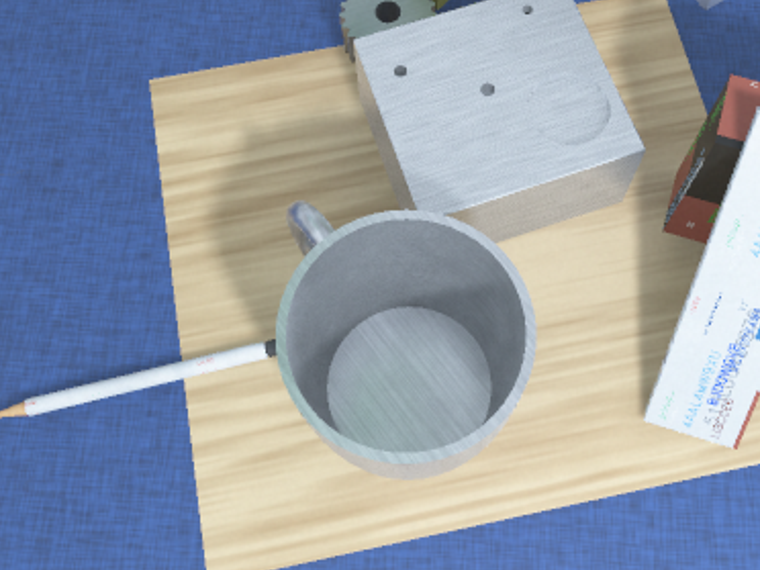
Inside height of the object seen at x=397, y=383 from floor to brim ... 88 millimetres
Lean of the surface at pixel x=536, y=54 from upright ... 90 deg
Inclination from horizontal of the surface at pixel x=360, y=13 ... 0 deg
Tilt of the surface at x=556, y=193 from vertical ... 0 deg
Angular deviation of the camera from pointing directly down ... 18 deg
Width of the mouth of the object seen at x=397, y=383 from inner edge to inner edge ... 85 millimetres
